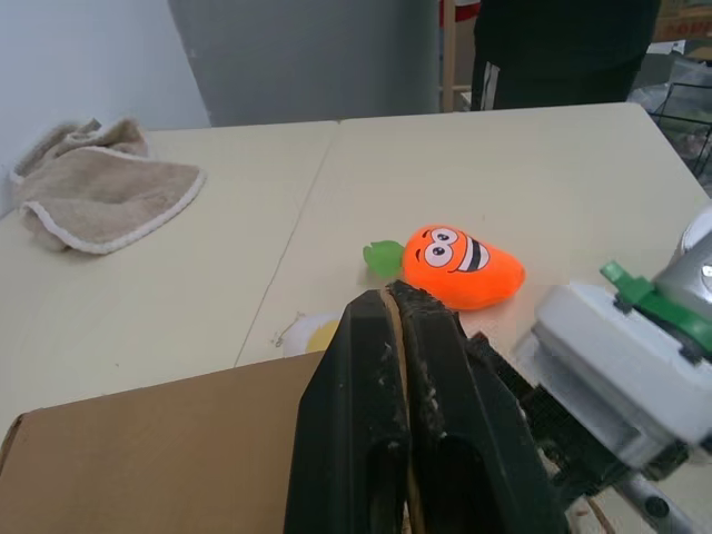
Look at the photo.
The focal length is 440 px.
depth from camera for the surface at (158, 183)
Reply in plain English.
In camera coordinates, the surface at (158, 183) has a depth of 51.9 cm.
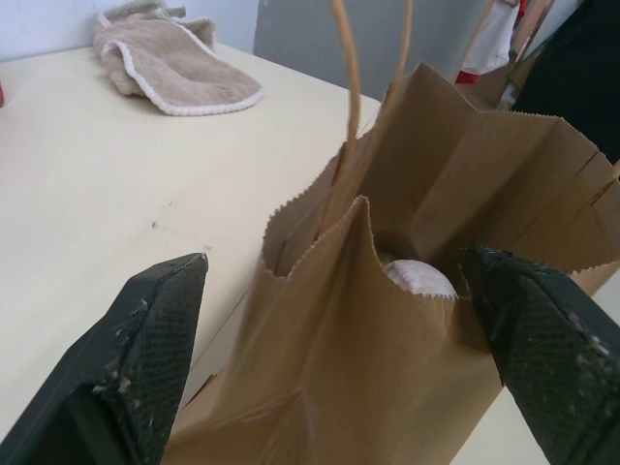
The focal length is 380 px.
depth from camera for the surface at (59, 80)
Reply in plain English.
In camera coordinates, the surface at (59, 80) has a depth of 42.4 cm.
